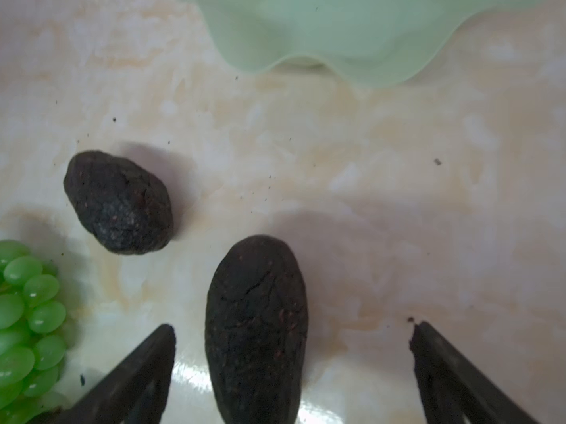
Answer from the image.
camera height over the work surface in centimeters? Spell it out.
seventeen centimetres
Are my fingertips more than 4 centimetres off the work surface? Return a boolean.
true
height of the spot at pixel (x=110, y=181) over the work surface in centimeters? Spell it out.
four centimetres
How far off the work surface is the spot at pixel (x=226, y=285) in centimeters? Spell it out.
four centimetres
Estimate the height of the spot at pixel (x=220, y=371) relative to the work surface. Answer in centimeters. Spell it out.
four centimetres
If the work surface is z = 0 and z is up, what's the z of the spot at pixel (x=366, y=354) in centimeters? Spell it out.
zero centimetres
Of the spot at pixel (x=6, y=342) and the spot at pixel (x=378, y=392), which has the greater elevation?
the spot at pixel (x=6, y=342)
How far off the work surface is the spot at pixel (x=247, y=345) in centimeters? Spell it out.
five centimetres
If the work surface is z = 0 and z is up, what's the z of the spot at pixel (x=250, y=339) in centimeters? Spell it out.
five centimetres
